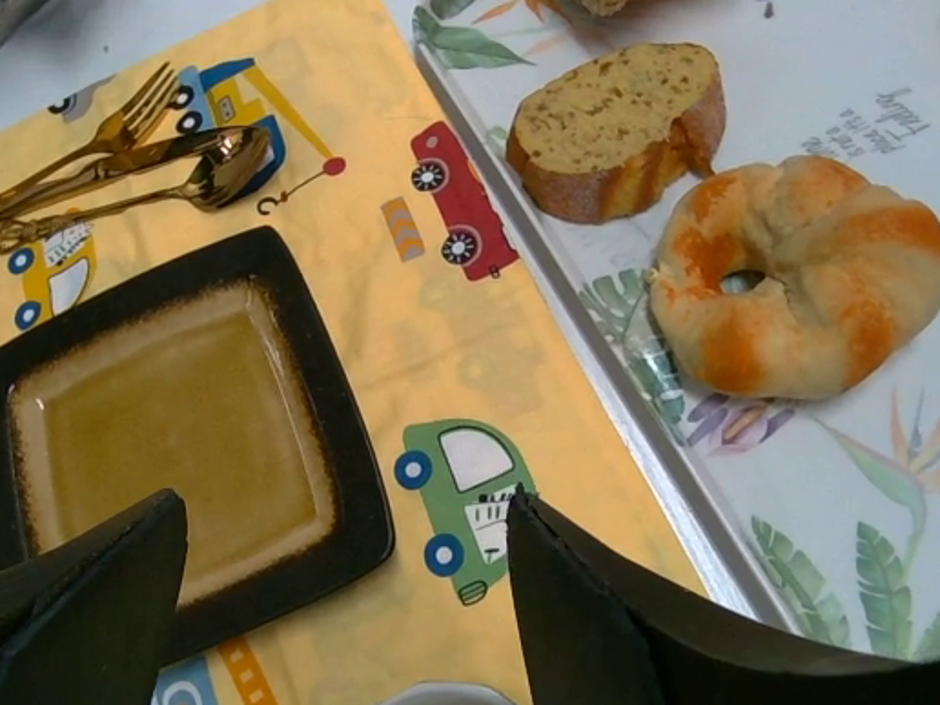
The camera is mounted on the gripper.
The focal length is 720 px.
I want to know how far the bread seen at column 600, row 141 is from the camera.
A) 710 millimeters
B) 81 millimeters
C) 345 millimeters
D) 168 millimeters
C
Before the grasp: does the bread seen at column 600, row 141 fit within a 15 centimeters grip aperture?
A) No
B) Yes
B
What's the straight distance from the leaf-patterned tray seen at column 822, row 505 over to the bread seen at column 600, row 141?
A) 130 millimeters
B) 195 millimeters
B
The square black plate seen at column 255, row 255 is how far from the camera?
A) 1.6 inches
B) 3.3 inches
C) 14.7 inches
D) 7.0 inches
C
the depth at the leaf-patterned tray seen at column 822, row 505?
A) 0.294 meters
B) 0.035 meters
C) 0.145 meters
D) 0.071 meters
A
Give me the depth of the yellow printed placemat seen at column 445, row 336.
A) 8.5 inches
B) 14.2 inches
B
